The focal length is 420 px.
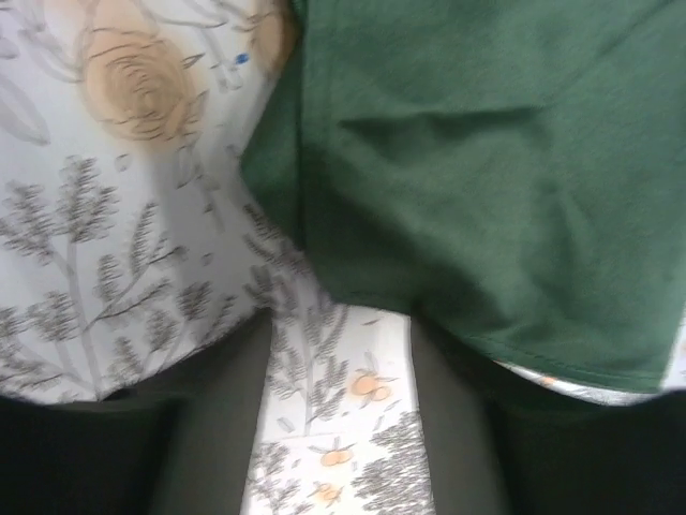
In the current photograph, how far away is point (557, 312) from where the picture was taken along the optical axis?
142 mm

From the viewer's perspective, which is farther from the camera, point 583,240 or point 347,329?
point 347,329

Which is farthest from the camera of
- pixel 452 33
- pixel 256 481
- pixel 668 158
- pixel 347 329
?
pixel 256 481

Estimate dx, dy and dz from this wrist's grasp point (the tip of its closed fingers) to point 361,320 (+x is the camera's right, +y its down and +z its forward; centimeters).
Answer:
(0.9, 0.4, 1.7)

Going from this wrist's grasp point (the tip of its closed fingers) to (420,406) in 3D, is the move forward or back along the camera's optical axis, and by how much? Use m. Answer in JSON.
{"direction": "back", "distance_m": 0.026}

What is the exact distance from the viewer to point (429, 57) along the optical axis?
10.6 centimetres

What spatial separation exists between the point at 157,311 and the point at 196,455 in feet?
0.259

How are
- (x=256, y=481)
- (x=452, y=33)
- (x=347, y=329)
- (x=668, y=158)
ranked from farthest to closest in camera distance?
(x=256, y=481), (x=347, y=329), (x=668, y=158), (x=452, y=33)

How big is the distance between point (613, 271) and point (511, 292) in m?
0.033

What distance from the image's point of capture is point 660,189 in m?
0.129

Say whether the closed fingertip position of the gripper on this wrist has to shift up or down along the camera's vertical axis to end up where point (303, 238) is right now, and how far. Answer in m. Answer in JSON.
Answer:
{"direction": "up", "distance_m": 0.026}

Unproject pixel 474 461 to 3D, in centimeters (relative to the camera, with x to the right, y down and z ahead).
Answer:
(2.3, 3.5, 7.3)

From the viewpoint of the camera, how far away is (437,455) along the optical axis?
0.102 meters

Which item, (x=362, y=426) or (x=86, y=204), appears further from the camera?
(x=362, y=426)

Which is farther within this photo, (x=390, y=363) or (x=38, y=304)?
(x=390, y=363)

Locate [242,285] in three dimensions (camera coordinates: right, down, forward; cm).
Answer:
(-3.4, 0.8, 14.4)

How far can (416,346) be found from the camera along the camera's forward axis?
13.2 centimetres

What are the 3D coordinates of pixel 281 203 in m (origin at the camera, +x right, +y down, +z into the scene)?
(-0.018, -0.017, 0.121)

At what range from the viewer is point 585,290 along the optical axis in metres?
0.138

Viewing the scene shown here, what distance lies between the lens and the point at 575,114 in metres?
0.121

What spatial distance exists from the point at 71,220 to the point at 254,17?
0.076 m

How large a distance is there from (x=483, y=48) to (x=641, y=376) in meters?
0.121

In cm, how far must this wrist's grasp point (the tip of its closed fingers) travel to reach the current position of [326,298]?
1.1

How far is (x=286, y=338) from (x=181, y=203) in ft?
0.211

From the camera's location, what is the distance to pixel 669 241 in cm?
13.3

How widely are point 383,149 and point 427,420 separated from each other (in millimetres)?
75

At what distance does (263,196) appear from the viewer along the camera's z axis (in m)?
0.121
